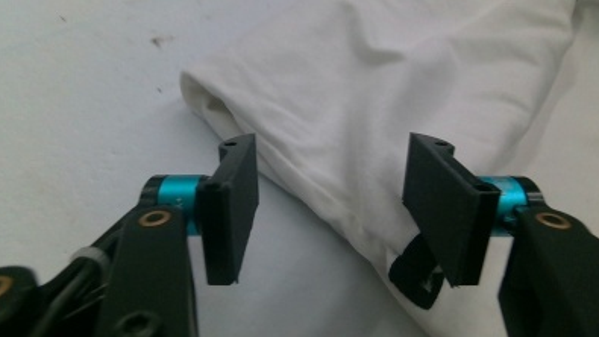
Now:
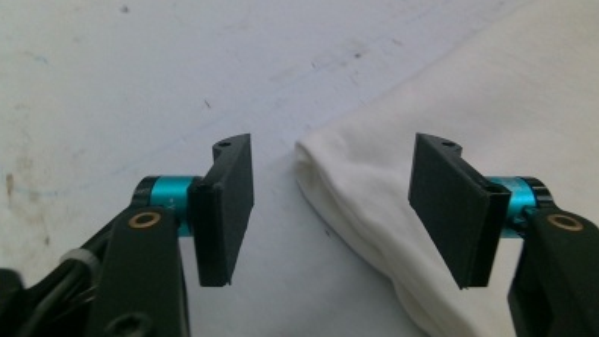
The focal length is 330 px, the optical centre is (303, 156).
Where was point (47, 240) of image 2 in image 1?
out of view
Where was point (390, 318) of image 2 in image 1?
[205, 136]
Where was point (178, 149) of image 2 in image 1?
[31, 47]
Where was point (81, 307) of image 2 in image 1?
on the gripper
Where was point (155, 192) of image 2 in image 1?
on the gripper
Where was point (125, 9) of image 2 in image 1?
out of view
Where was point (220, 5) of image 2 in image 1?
out of view
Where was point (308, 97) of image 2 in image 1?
[158, 14]
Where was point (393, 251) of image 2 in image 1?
[214, 99]
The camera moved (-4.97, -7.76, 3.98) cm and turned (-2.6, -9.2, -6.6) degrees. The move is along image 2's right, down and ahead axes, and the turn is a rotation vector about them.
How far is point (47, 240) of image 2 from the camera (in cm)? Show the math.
In image 1: out of view, so can't triangulate
Depth by eye ~ 12.1 cm
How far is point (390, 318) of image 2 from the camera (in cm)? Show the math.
In image 1: (205, 136)
Lens distortion: small
Without the rotation = (205, 136) rotated by (2.6, 9.2, 6.6) degrees = (264, 114)
Shift in y = 114 - 318 = -204 px
Pixels from centre = 114 - 156 = -42 px
Depth = (focal length * move down - pixels from centre * move ahead) / shift = (330 * (-7.76) - (-42) * 3.98) / (-204) = (-2560.8 - (-167.16)) / (-204) = -2393.64 / (-204) = 11.7 cm
